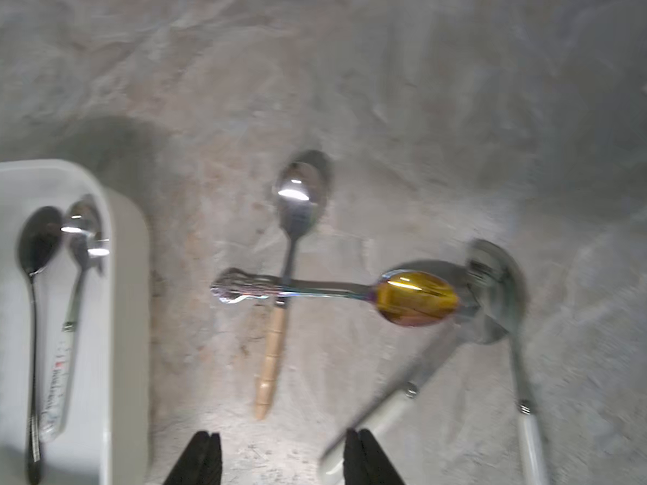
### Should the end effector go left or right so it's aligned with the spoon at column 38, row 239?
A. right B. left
B

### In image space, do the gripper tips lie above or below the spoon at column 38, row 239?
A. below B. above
A

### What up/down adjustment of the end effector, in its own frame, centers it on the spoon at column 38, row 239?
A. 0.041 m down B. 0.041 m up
A

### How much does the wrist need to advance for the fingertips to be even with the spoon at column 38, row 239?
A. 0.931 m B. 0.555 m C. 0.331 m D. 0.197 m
D

